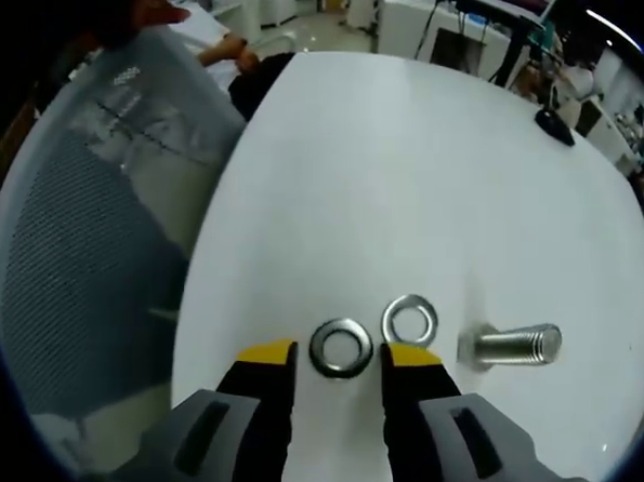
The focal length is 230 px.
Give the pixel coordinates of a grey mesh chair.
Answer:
(75, 260)

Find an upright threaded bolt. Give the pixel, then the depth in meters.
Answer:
(512, 345), 0.070 meters

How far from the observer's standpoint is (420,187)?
0.527 feet

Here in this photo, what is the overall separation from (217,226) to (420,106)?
0.24 m

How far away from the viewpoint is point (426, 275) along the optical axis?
0.13 m

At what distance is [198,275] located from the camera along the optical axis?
0.14 m

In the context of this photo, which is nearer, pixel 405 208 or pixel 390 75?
pixel 405 208

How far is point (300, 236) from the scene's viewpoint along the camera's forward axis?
150 mm

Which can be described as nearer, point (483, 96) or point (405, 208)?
point (405, 208)

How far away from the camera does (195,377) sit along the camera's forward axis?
0.11 metres

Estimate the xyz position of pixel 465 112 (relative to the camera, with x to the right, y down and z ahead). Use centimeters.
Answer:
(17.2, -15.7, 20.5)

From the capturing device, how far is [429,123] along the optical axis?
0.19 metres

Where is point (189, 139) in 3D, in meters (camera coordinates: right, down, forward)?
(-0.130, -0.099, 0.182)

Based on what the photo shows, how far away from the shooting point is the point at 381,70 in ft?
0.81

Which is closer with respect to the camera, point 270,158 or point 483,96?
point 270,158

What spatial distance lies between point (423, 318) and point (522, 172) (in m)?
0.20

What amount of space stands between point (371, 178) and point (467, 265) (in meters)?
0.09

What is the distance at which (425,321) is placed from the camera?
4.80 inches

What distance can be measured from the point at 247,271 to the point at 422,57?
2157mm
